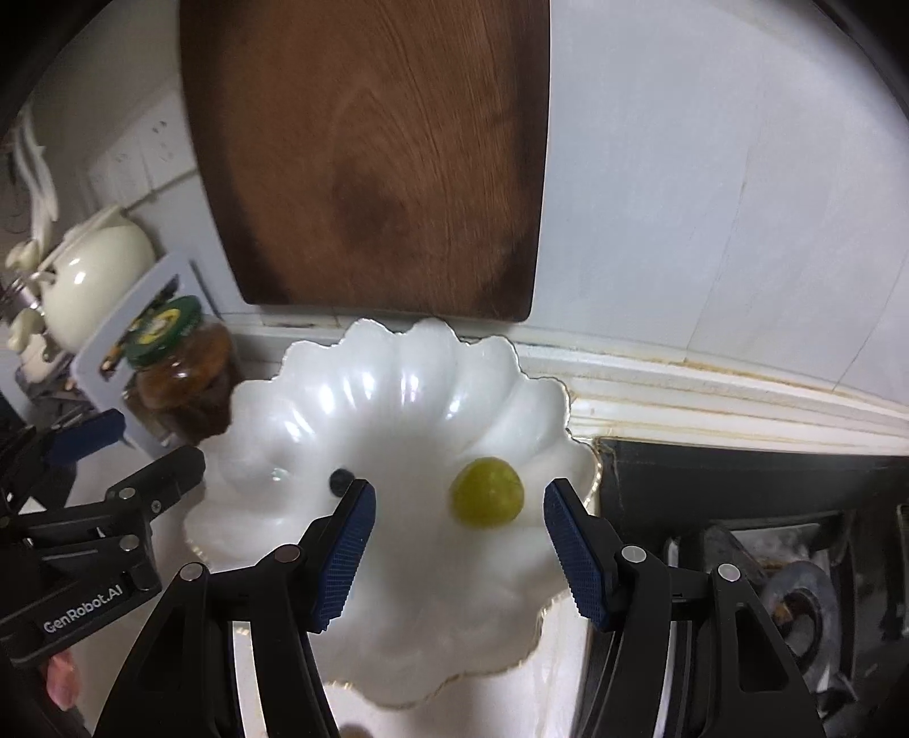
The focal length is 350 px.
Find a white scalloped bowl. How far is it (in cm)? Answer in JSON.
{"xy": [398, 352], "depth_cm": 30.2}
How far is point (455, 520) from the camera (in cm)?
24.0
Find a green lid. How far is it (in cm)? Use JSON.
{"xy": [165, 331], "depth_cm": 19.3}
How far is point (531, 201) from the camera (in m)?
0.18
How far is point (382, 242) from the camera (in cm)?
22.1
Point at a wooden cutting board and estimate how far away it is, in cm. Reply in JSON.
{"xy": [370, 154], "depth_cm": 17.3}
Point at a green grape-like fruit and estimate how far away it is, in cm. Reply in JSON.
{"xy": [486, 500], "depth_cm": 20.8}
